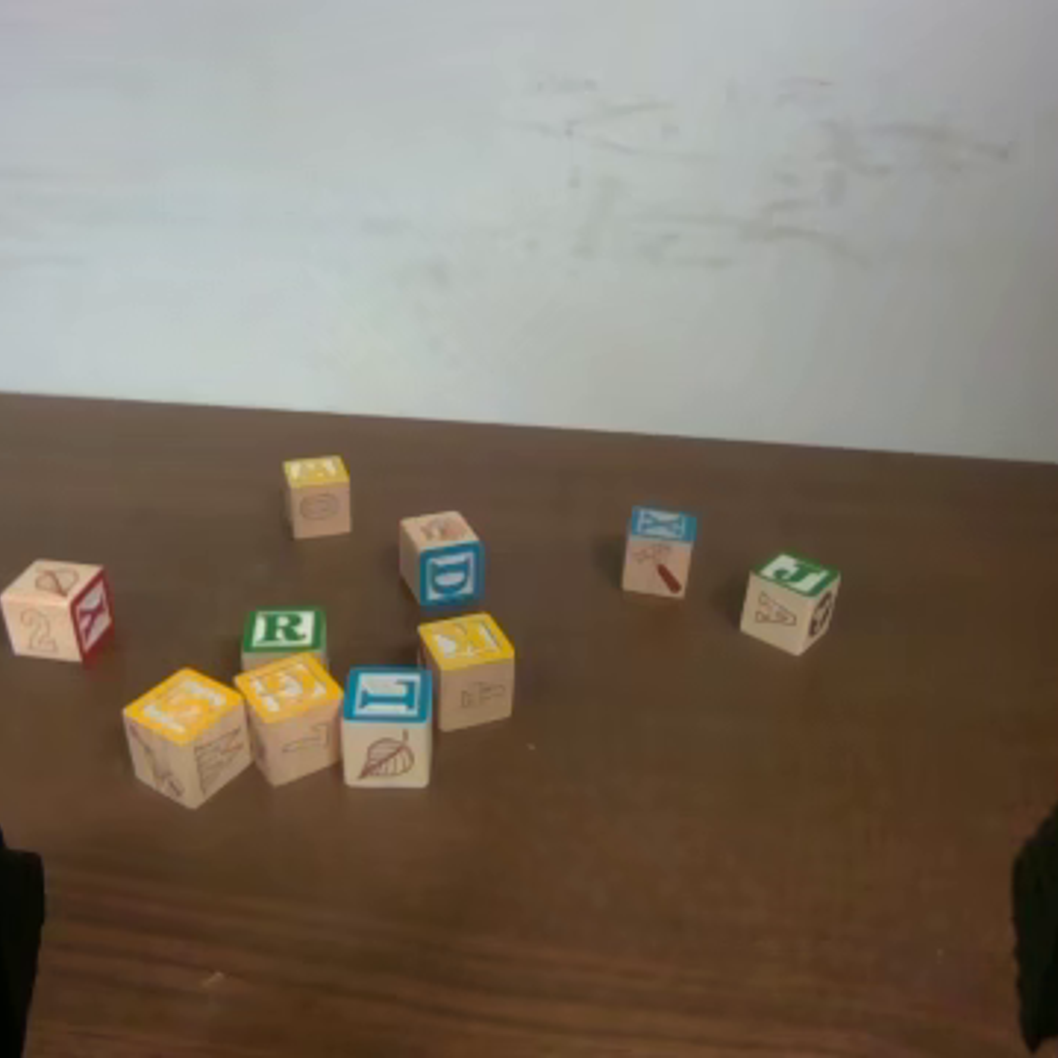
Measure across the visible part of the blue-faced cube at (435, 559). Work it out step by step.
Actual span ≈ 3.8 cm
Edge pixels: (401, 559), (483, 559)
Span in the image = 483 − 401 = 82 px
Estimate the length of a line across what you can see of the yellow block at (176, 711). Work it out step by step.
Actual span ≈ 2.7 cm
Edge pixels: (154, 728), (218, 682)
Span in the image = √((218 − 154)² + (728 − 682)²) = 79 px
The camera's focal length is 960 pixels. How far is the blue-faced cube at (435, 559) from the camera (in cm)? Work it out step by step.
Distance = focal length × actual span ÷ span in the image = 960 × 3.8 ÷ 82 = 44.5 cm
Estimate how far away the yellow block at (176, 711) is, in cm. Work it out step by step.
Distance = focal length × actual span ÷ span in the image = 960 × 2.7 ÷ 79 = 32.8 cm
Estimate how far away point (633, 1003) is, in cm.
27.1
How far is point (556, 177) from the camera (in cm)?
56.2
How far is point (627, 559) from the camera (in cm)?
46.1
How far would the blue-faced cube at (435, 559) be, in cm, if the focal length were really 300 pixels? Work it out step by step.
Distance = focal length × actual span ÷ span in the image = 300 × 3.8 ÷ 82 = 13.9 cm
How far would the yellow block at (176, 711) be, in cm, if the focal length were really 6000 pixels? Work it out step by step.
Distance = focal length × actual span ÷ span in the image = 6000 × 2.7 ÷ 79 = 205.1 cm
